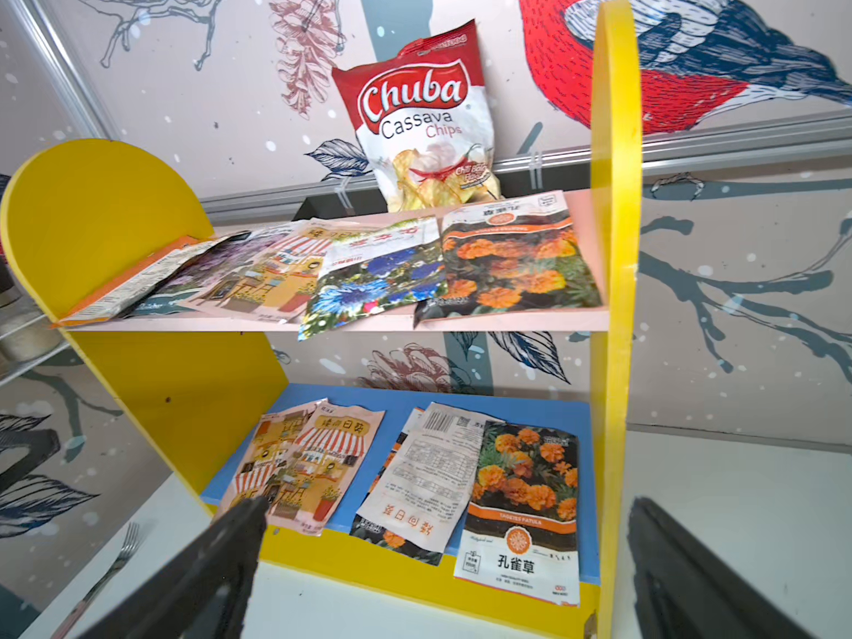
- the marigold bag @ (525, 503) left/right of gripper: right
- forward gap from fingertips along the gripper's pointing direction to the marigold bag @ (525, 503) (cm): 20.3
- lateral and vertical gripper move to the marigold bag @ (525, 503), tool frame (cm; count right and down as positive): (8.7, 26.4)
